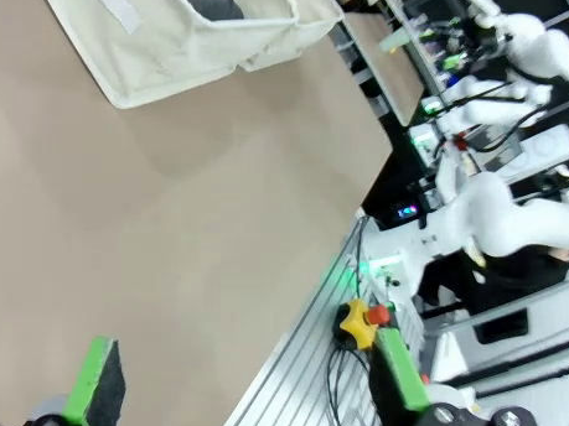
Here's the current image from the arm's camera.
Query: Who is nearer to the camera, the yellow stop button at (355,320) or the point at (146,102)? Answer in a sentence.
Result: Comparing how far the yellow stop button at (355,320) and the point at (146,102) are from the camera, the nearer is the point at (146,102).
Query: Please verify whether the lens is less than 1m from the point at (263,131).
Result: Yes
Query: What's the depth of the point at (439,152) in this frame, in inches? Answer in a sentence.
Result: The estimated depth of the point at (439,152) from the camera is 88.4in.
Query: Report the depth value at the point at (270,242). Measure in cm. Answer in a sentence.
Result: Looking through the camera, the point at (270,242) is about 57.1cm away.
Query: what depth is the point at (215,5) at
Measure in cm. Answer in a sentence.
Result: The distance between the lens and the point at (215,5) is 53.2cm.
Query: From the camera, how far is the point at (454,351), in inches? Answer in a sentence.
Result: The camera is separated from the point at (454,351) by 53.6in.
